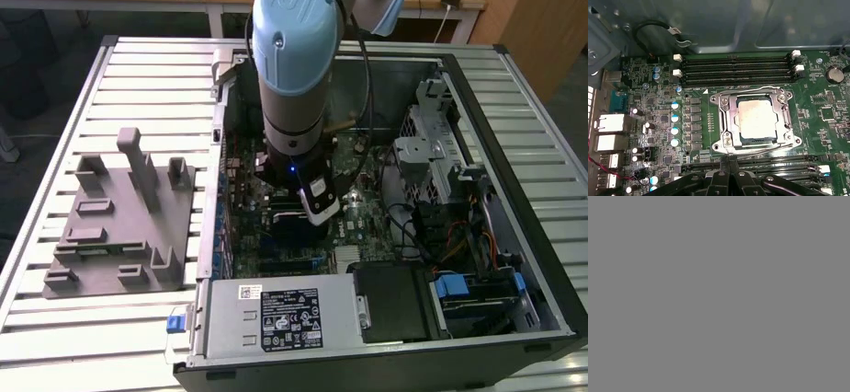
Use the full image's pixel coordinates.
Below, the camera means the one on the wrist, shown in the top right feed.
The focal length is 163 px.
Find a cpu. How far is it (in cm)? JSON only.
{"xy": [758, 118], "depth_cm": 18.6}
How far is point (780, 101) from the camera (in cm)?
19.5
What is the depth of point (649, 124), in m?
0.175
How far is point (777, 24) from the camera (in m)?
0.174
